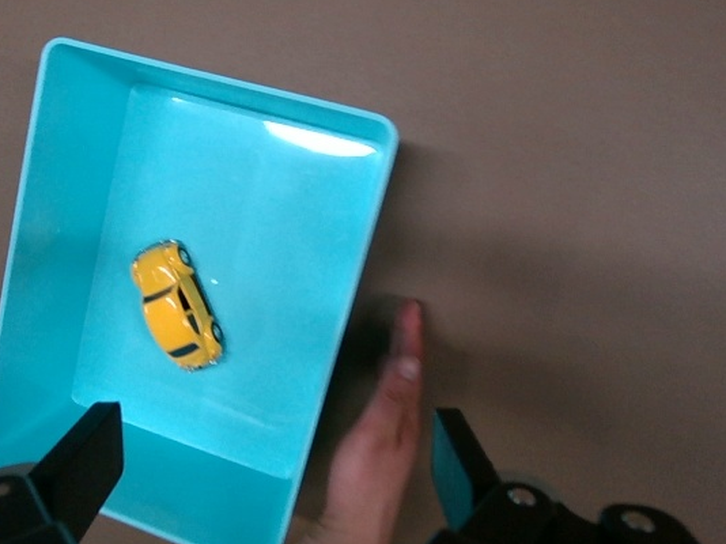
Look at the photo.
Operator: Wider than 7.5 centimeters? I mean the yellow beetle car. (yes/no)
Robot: No.
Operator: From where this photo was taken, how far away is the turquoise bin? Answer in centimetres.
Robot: 38.5
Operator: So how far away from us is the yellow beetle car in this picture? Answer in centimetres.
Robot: 41.9
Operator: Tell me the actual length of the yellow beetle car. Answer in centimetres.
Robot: 10.8
